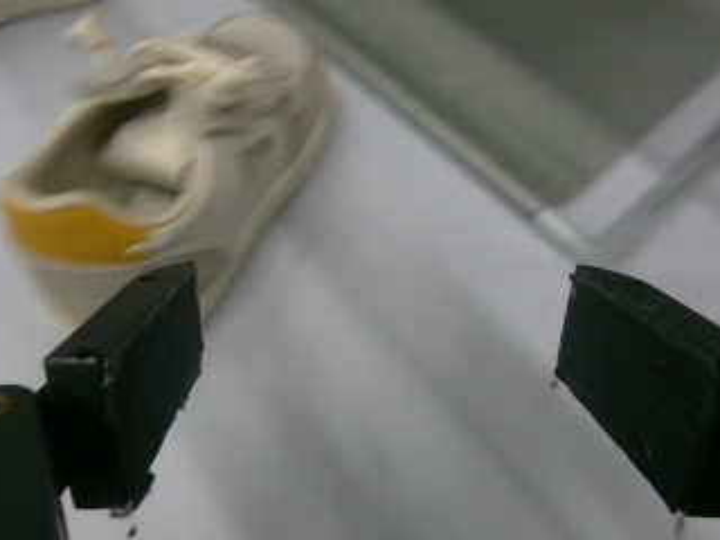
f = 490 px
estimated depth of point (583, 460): 0.171 m
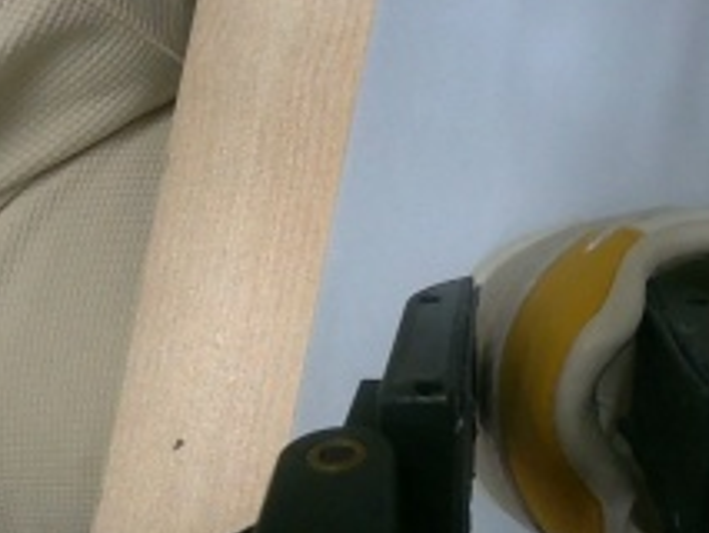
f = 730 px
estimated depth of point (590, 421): 0.088 m
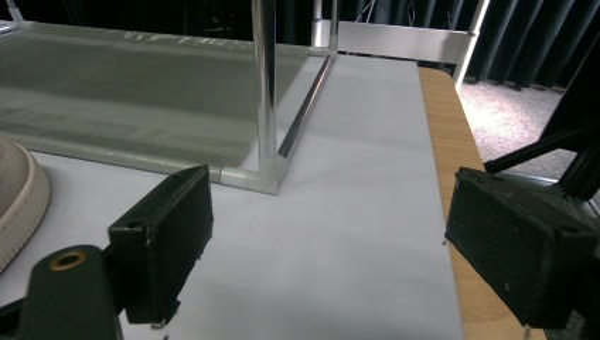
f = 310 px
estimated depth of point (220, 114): 0.265 m
